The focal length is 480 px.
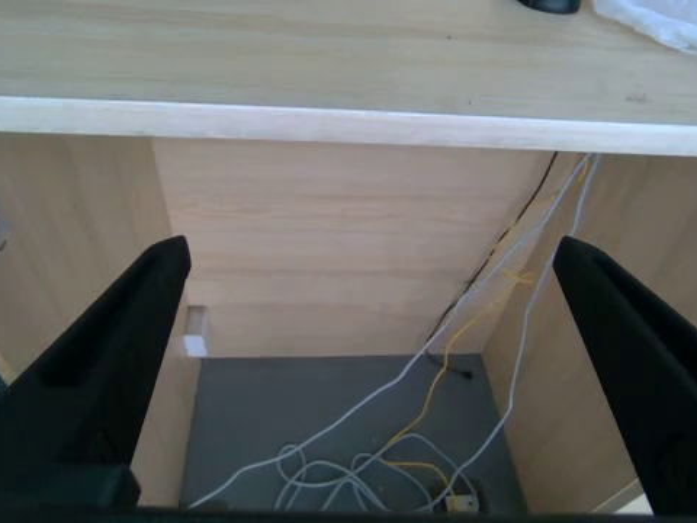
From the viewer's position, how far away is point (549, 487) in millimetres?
981

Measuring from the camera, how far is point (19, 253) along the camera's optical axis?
1.383 feet

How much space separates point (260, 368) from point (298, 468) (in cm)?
25.6

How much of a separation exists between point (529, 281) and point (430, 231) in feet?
0.84

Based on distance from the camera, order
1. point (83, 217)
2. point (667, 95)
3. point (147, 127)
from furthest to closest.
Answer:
point (83, 217)
point (667, 95)
point (147, 127)

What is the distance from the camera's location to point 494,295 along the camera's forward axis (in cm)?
111.2

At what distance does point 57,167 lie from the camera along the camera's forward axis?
0.48 meters

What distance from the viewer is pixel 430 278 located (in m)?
1.07

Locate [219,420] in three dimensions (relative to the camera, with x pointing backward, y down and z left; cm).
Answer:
(-109.6, 36.9, 30.0)

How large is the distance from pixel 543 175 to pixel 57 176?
0.77m

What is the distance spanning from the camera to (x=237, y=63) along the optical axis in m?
0.28

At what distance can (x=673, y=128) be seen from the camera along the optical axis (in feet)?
0.92

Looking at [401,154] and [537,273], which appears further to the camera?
[537,273]

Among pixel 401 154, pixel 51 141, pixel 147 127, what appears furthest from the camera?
pixel 401 154

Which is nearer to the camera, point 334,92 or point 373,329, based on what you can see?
point 334,92

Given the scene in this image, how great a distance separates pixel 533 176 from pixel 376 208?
0.29 meters

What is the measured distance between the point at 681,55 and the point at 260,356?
3.496 feet

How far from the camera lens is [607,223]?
0.81 meters

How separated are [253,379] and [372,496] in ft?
1.25

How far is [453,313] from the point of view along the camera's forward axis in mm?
1149

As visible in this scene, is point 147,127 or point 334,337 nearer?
point 147,127

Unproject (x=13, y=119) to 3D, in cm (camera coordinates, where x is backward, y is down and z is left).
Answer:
(-24.6, -7.4, 17.4)

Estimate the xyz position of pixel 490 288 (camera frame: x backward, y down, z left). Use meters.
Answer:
(-1.090, 0.063, -0.314)
